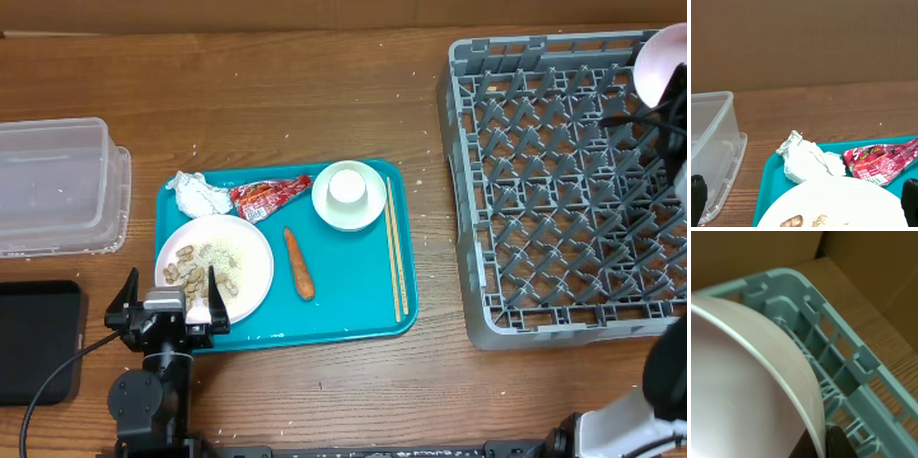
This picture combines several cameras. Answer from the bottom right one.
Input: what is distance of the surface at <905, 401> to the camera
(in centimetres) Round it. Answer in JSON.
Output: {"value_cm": 25}
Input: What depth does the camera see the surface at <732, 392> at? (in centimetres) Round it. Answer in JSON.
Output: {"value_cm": 13}
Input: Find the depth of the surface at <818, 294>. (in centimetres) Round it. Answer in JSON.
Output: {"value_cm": 30}
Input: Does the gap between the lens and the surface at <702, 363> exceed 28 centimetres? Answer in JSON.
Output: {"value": false}
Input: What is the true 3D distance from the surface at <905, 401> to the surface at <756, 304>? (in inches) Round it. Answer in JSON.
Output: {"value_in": 8}
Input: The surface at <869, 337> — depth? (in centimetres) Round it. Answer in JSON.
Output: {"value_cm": 42}
